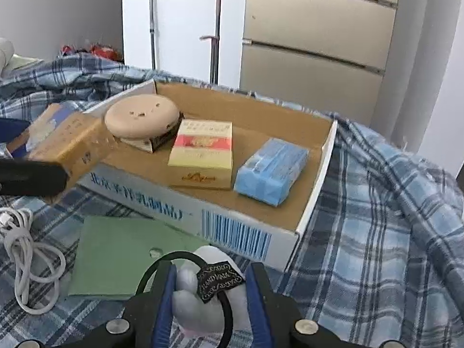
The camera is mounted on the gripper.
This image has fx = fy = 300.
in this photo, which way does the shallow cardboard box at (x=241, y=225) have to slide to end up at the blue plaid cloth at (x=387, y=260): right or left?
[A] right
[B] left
[A]
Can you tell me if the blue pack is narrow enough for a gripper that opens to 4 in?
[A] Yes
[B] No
[A]
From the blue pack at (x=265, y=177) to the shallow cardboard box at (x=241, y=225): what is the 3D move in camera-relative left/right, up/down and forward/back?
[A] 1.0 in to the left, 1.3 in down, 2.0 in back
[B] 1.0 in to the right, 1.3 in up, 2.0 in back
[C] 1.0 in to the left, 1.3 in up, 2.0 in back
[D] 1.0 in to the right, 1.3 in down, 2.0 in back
[A]
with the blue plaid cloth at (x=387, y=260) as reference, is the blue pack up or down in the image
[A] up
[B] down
[A]
